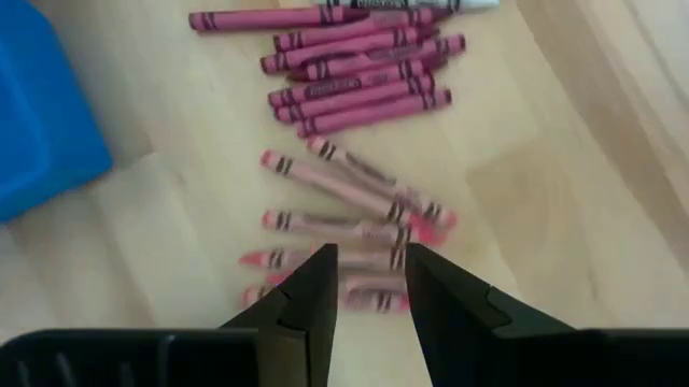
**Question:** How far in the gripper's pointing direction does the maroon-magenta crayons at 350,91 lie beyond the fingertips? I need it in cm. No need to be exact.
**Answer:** 9 cm

